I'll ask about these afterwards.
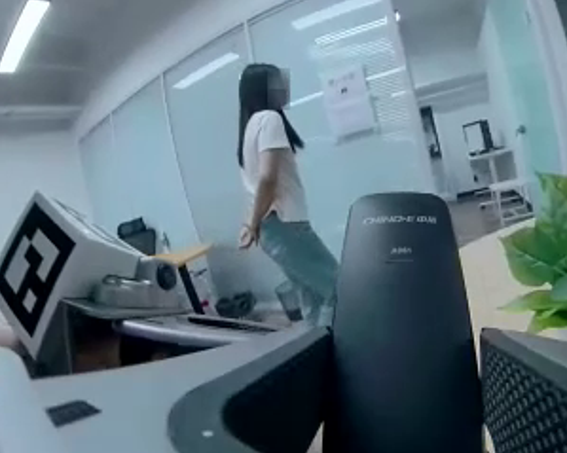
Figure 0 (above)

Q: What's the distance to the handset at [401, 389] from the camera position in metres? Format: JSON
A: {"result_m": 0.08}
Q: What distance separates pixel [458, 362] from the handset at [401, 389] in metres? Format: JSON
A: {"result_m": 0.02}
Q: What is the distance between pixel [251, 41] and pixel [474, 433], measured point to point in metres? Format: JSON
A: {"result_m": 2.53}
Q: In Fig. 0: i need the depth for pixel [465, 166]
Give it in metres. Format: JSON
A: {"result_m": 4.02}
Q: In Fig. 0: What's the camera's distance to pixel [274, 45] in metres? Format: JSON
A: {"result_m": 1.99}
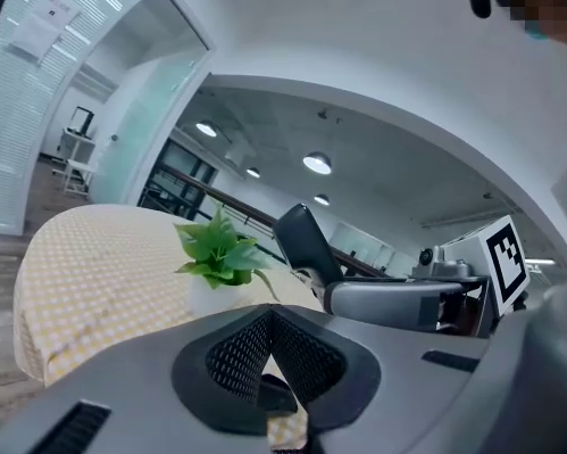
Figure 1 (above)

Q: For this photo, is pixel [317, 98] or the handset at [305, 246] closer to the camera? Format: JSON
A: {"result": "handset at [305, 246]"}
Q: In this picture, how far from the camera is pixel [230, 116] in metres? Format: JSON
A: {"result_m": 4.46}
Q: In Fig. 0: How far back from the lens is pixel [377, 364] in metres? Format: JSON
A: {"result_m": 0.09}
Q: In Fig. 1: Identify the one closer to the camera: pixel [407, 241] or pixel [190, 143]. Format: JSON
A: {"result": "pixel [190, 143]"}
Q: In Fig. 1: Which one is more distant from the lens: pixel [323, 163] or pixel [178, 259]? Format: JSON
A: {"result": "pixel [323, 163]"}
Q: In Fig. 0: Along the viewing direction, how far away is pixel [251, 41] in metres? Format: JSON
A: {"result_m": 2.08}
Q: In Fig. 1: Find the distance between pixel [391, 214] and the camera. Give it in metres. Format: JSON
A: {"result_m": 5.45}
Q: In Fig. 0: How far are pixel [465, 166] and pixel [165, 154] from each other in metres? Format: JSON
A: {"result_m": 4.30}
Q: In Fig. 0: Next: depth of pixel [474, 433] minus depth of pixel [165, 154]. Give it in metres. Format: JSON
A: {"result_m": -2.84}
